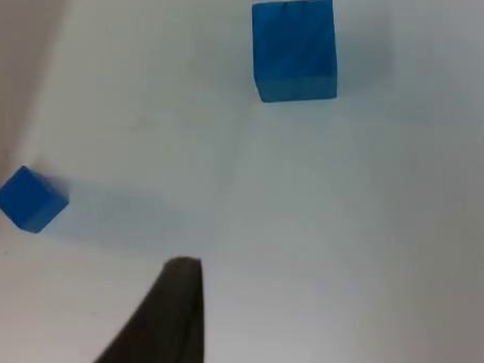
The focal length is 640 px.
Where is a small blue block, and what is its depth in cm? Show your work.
Pixel: (292, 32)
Opposite edges: (291, 1), (297, 100)
Size in the image = √((297 - 291)² + (100 - 1)²) = 99 px
True size ≈ 6.4 cm
Depth = focal length × true size / size in the image = 640 × 6.4 / 99 = 41.4 cm
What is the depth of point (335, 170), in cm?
40.8
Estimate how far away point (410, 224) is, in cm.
39.3
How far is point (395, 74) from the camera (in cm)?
42.2
